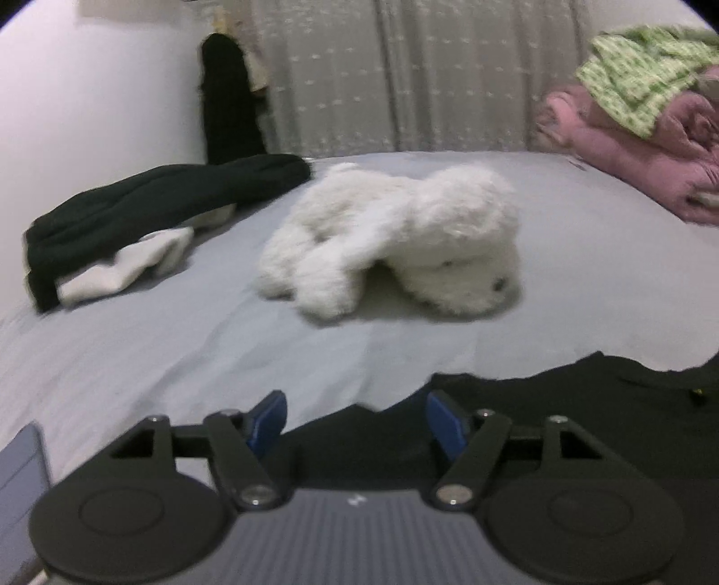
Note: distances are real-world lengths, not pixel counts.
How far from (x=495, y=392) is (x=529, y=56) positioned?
2.230 meters

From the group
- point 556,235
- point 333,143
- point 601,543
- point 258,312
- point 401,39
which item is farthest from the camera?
point 333,143

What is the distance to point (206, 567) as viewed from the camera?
0.039 m

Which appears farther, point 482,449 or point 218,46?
point 218,46

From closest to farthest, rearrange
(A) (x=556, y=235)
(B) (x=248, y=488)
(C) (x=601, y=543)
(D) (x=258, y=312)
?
(C) (x=601, y=543)
(B) (x=248, y=488)
(D) (x=258, y=312)
(A) (x=556, y=235)

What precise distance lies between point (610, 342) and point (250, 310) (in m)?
0.328

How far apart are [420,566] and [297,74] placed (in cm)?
237.1

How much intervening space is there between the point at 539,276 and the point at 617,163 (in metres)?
0.703

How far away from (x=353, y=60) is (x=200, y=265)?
6.292 ft

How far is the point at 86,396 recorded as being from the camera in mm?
233

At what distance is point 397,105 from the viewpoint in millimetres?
1764

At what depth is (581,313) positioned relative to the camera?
249 millimetres

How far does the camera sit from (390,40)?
149.5 centimetres

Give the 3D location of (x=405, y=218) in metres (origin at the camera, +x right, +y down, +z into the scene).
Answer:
(0.037, -0.074, 0.243)

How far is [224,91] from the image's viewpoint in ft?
5.436

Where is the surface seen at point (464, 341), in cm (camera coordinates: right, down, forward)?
(8.1, 1.9, 24.3)

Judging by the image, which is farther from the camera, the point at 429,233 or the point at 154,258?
the point at 154,258

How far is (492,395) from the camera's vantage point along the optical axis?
185 millimetres

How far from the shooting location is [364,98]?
1.771 meters

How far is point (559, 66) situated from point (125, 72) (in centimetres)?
251.7

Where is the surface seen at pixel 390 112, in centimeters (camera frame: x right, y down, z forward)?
(21.0, -125.5, 179.7)

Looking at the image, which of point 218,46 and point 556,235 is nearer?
point 556,235

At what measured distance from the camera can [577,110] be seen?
1142 mm
